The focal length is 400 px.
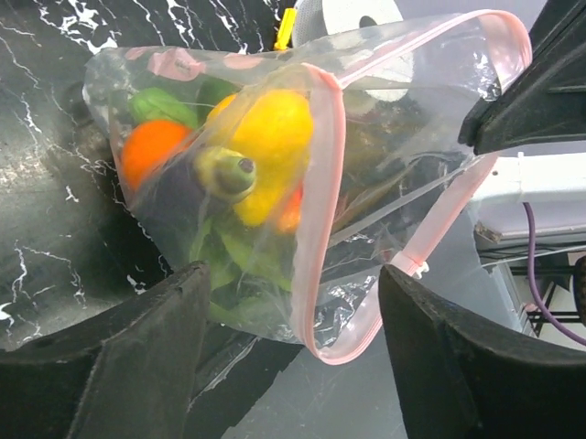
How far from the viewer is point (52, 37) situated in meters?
0.354

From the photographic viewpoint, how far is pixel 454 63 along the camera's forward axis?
153 millimetres

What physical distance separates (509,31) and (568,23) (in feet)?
0.090

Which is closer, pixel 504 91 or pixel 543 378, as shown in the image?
pixel 543 378

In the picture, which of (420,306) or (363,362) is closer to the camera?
(420,306)

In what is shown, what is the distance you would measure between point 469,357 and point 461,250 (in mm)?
771

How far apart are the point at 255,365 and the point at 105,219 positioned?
22.2 cm

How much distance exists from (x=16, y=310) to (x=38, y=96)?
18.0 centimetres

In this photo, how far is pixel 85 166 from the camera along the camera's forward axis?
0.357m

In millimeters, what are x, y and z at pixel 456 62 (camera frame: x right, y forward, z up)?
(64, 153, 61)

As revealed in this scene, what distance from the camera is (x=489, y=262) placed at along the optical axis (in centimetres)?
84.4

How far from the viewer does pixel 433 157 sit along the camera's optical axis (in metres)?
0.176

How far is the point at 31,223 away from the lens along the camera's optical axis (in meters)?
0.325

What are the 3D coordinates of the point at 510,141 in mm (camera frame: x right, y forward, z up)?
(92, 166, 33)

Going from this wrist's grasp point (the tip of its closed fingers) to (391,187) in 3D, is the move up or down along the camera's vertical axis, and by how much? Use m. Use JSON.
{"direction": "up", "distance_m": 0.034}

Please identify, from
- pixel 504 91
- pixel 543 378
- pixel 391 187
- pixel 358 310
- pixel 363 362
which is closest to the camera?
pixel 543 378

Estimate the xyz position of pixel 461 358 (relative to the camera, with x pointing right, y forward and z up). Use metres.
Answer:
(0.032, 0.073, -0.026)

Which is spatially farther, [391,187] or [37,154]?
[37,154]

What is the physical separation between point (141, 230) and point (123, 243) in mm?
22

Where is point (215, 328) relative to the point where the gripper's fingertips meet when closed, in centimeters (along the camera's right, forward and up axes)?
(-8.1, 27.0, -9.7)

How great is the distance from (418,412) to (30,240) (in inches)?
13.14

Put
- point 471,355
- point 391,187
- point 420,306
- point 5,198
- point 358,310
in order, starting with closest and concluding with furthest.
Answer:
1. point 471,355
2. point 420,306
3. point 391,187
4. point 358,310
5. point 5,198

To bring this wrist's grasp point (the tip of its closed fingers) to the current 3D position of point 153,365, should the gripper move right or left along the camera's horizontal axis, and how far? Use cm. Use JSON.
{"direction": "left", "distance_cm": 3.2}

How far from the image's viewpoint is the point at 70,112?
0.355 m

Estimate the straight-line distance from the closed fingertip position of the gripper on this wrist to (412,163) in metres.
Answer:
0.074

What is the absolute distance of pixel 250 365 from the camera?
0.436m

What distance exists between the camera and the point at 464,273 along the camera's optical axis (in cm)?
77.6
